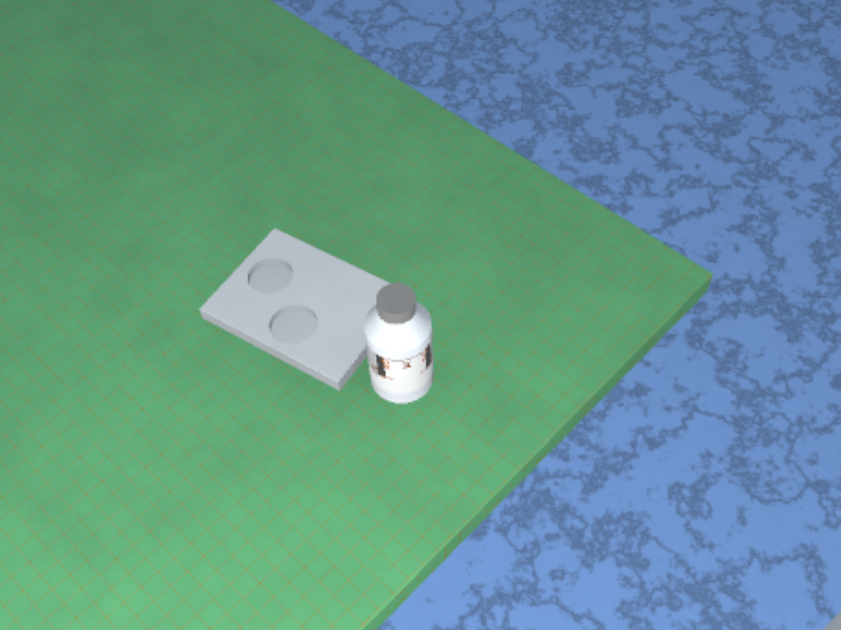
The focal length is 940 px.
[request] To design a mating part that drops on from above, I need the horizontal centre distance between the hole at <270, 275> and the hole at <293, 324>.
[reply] 60 millimeters
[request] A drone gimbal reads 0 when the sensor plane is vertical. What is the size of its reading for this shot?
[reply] 53 degrees
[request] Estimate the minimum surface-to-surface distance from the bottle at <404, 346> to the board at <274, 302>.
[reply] 10 millimeters
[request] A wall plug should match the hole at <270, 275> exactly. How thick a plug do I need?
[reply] 41 millimeters
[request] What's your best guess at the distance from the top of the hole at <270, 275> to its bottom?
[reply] 8 millimeters
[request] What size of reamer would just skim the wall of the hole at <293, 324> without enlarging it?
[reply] 42 millimeters
